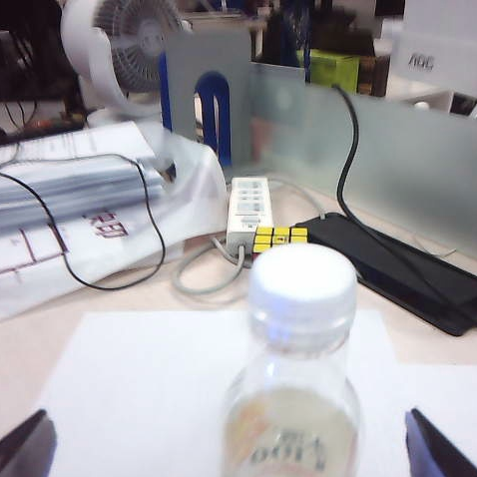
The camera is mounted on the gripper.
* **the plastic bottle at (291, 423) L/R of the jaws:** right
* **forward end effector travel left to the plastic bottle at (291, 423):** 5.5 centimetres
